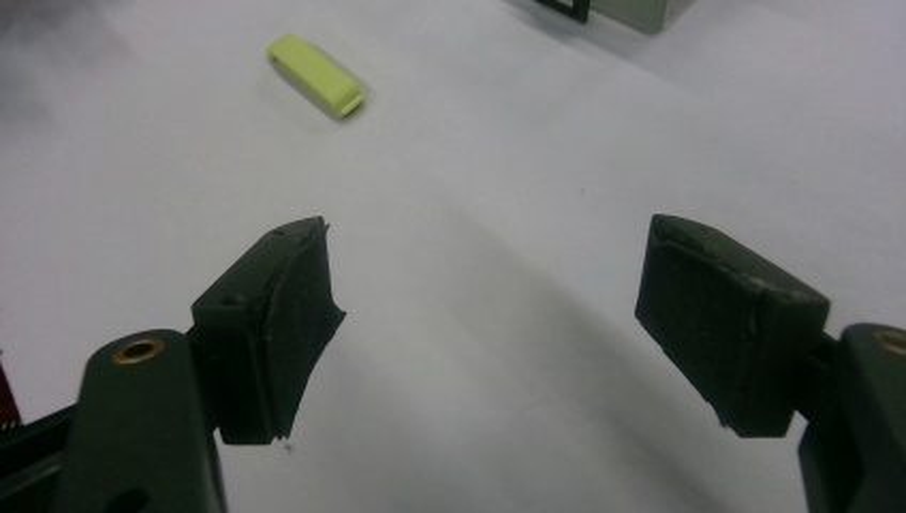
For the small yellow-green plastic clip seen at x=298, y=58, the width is 1.5 centimeters.
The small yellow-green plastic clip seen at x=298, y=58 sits 19.5 centimeters from the camera.
